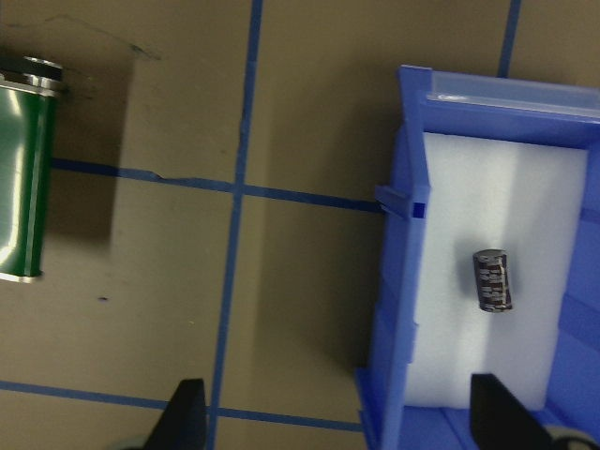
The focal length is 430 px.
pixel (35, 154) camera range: 13.7 inches.
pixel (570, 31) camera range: 15.9 inches.
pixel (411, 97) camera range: 13.2 inches.
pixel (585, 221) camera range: 16.3 inches.
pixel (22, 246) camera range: 14.0 inches.
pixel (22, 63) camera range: 13.2 inches.
